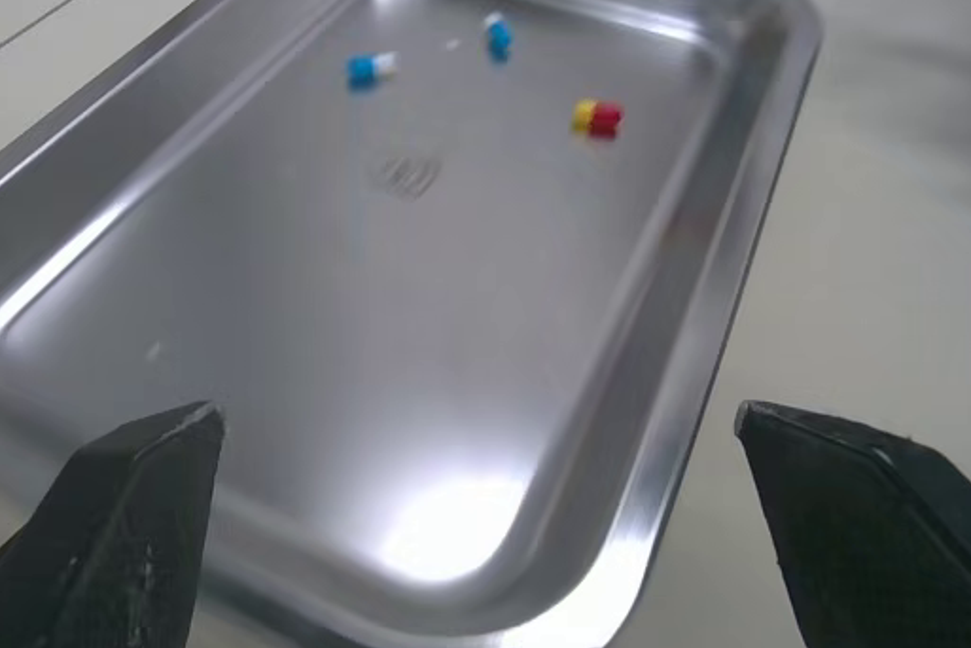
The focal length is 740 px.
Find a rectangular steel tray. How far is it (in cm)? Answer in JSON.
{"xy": [447, 307], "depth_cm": 21.3}
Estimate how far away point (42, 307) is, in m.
0.207
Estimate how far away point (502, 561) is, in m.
0.168
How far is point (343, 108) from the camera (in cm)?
26.9
